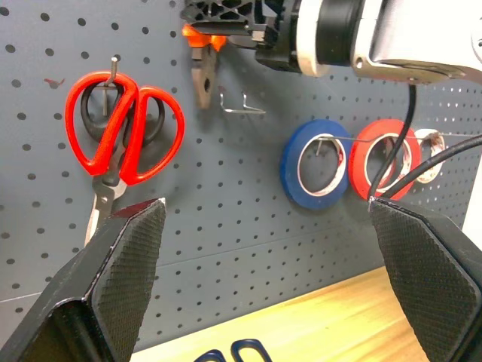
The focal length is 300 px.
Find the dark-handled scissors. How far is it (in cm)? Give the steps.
Pixel: (113, 177)
Edge pixels: (78, 160), (180, 142)
Size in the image = sqrt((180 - 78)**2 + (160 - 142)**2) = 104 px
Actual size ~ 8.0 cm
Distance from the camera = focal length * actual size / size in the image = 300 * 8.0 / 104 = 23.1 cm
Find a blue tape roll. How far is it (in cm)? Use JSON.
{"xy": [310, 130], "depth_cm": 34.7}
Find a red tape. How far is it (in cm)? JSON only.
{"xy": [382, 128], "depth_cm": 38.6}
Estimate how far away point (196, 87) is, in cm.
25.8
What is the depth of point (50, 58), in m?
0.226
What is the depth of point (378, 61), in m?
0.174
